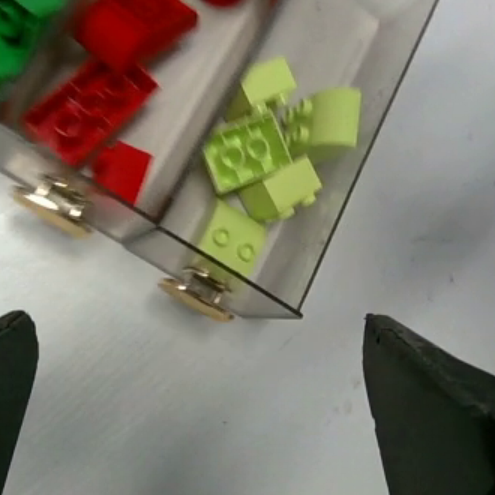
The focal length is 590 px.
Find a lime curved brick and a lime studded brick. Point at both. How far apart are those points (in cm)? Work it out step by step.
Lime curved brick: pixel (291, 188), depth ≈ 31.2 cm
Lime studded brick: pixel (245, 150), depth ≈ 31.4 cm
Offset across the image ≈ 3.2 cm
Depth offset = 31.4 - 31.2 = 0.2 cm
Straight-line distance = √(offset across the image² + depth offset²) = √(3.2² + 0.2²) = 3.2 cm
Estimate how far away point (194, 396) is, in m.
0.32
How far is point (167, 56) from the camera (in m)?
0.33
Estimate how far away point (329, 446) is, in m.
0.34
